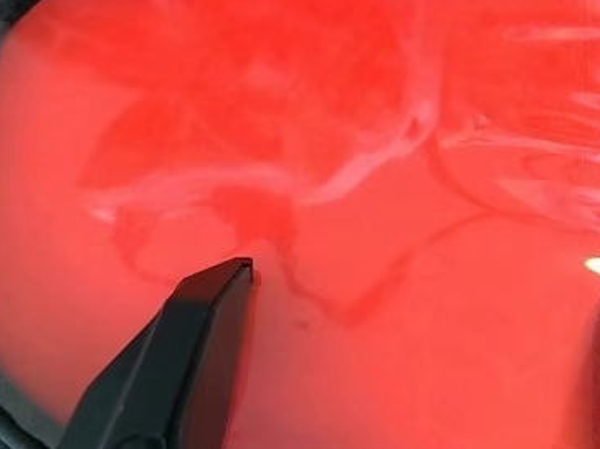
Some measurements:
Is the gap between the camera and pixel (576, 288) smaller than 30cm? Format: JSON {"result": true}
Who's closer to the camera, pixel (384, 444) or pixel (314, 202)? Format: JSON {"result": "pixel (384, 444)"}
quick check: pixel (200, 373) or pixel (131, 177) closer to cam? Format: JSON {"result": "pixel (200, 373)"}
